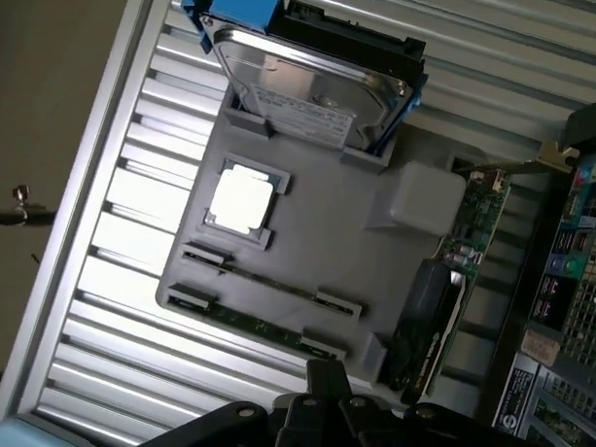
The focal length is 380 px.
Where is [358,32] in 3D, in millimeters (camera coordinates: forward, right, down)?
(165, 26, -82)

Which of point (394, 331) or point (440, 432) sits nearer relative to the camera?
point (440, 432)

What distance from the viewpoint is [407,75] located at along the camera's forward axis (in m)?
0.164

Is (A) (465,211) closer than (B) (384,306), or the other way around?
(A) (465,211)

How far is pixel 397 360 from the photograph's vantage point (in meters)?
0.262

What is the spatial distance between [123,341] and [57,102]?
1.101 metres

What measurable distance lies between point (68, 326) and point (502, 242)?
0.371 meters

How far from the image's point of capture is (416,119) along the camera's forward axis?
0.319 meters

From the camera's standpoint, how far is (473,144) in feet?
1.038

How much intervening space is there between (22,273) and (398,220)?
50.76 inches

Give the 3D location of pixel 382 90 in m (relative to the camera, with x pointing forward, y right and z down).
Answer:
(0.174, 0.038, -0.060)

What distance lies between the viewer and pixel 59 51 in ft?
3.741

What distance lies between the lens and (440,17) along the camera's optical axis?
32.1 cm

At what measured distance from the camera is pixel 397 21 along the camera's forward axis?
1.056ft

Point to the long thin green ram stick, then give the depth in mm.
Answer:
(259, 326), 298 mm

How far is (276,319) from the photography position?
0.309 metres

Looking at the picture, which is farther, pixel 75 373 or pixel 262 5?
pixel 75 373

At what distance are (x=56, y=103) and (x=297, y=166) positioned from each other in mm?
1142
